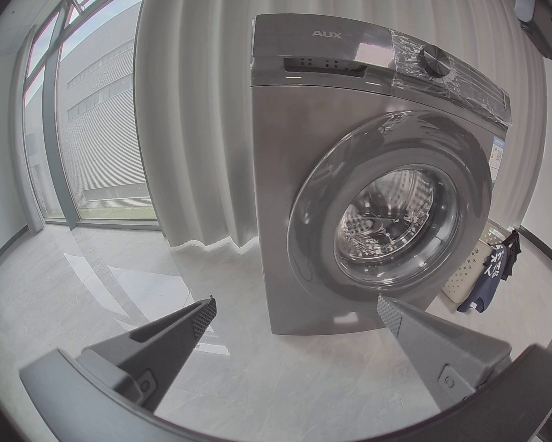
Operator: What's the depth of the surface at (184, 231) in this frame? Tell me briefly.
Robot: Close to 102 centimetres.
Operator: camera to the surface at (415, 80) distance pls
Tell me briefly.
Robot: Depth: 17 centimetres.
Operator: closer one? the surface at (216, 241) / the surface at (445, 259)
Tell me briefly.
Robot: The surface at (445, 259), by the look of it.
